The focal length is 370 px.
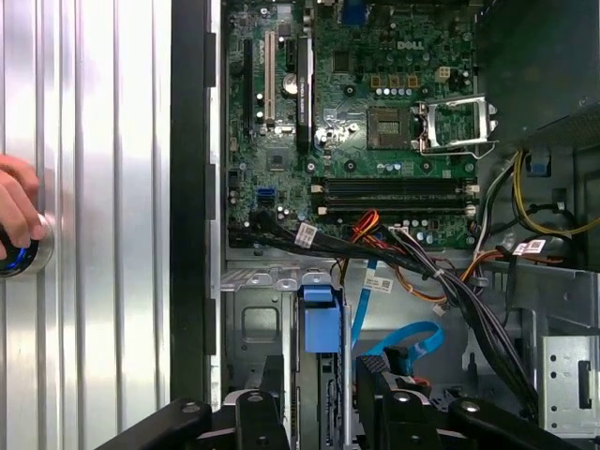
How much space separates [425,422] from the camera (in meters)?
0.096

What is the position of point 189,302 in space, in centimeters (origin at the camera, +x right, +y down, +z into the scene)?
(-5.9, 4.0, 20.4)

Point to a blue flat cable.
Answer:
(429, 343)

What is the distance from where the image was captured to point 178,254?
20.4 cm

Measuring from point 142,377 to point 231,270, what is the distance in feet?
0.490

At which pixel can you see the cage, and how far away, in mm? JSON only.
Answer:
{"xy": [251, 322], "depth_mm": 373}

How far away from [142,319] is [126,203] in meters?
0.119

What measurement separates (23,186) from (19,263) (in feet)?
0.244

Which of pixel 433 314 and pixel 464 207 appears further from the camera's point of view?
pixel 433 314

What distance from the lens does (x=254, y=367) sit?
14.64 inches

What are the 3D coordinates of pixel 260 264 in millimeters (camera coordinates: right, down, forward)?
(-37, 36, 371)

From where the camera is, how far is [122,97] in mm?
380

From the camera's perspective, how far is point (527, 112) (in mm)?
298

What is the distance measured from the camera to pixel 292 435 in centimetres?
22.4

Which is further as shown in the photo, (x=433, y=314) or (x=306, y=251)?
(x=433, y=314)

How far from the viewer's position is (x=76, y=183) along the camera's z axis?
379mm

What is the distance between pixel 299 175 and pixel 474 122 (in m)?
0.179

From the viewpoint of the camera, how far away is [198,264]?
20.4 cm
